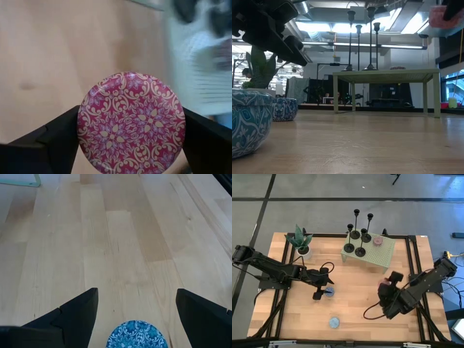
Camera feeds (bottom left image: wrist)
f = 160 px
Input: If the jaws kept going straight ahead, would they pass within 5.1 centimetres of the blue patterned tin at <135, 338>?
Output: No
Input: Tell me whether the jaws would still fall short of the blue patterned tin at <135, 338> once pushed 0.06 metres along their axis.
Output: No
